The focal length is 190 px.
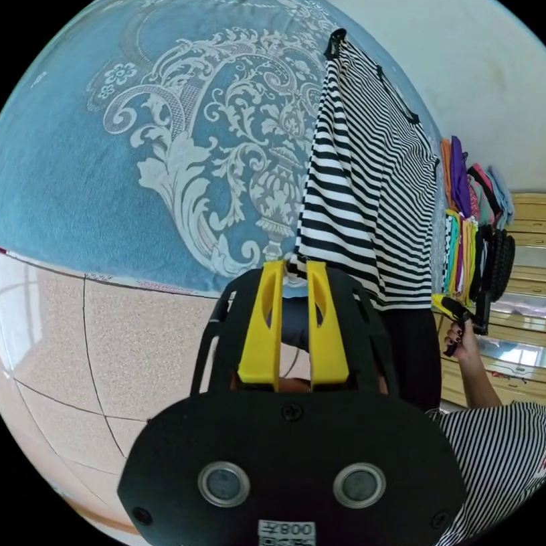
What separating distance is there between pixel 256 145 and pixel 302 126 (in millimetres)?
112

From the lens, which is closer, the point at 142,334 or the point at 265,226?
the point at 265,226

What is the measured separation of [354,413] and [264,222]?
0.23 m

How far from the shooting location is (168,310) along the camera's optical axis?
2.755 feet

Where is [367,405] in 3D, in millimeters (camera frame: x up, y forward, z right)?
(-42, 46, 28)

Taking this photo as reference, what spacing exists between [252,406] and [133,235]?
206 millimetres

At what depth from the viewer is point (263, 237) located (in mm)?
246

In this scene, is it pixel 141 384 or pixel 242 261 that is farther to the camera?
pixel 141 384

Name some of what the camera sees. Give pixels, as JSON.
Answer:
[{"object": "blue bed cover", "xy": [103, 163]}]

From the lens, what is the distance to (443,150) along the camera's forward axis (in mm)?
760

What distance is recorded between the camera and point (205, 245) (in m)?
0.21

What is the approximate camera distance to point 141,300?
2.533ft

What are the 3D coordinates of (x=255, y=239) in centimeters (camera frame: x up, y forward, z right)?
(4.3, 24.0, -2.2)

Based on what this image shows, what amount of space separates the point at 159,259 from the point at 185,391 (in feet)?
3.50

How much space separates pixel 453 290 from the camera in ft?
2.28

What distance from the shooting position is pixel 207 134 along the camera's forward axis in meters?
0.20

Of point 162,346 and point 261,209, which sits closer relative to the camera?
point 261,209

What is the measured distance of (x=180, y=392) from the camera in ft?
2.94
